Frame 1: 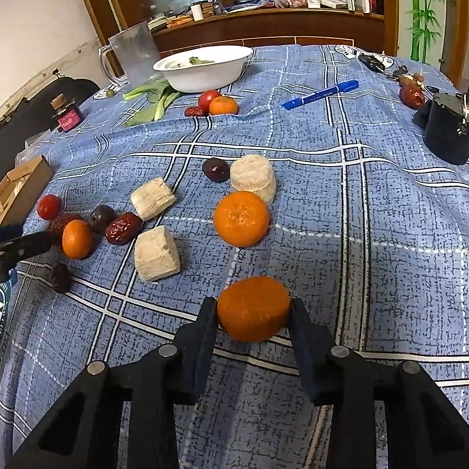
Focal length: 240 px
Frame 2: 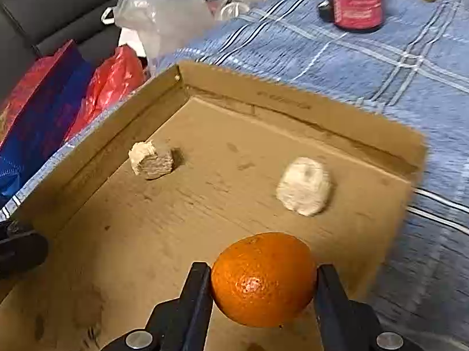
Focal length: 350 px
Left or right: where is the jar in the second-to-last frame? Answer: left
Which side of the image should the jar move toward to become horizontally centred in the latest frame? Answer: left
